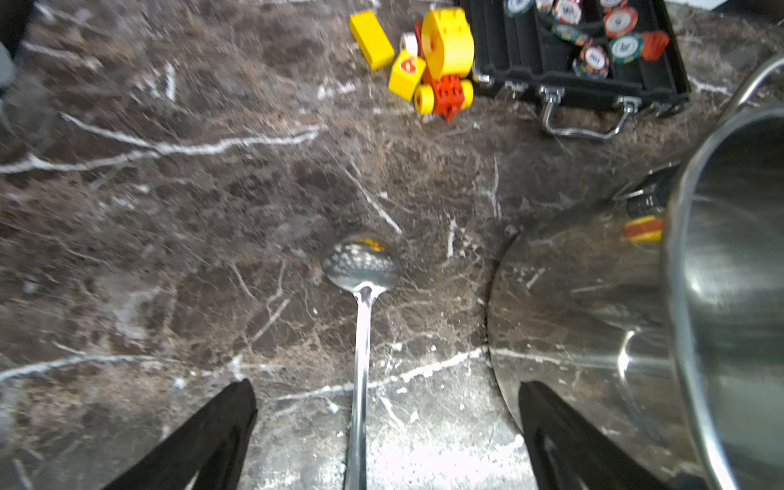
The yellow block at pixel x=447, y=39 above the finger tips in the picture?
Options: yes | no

yes

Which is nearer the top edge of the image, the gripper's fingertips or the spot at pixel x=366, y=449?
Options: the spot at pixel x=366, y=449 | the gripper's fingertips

the gripper's fingertips

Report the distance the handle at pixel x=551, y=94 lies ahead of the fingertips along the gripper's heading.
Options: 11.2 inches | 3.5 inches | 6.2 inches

11.2 inches

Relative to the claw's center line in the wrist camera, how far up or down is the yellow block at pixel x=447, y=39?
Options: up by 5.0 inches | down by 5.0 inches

up by 5.0 inches

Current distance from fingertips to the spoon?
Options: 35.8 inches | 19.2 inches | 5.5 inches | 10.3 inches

5.5 inches

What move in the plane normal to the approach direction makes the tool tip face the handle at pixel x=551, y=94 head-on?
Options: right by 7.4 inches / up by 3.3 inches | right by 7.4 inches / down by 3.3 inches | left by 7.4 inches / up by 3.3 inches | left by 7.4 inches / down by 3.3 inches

right by 7.4 inches / up by 3.3 inches

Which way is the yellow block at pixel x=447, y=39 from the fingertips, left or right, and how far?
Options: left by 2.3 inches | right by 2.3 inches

right by 2.3 inches

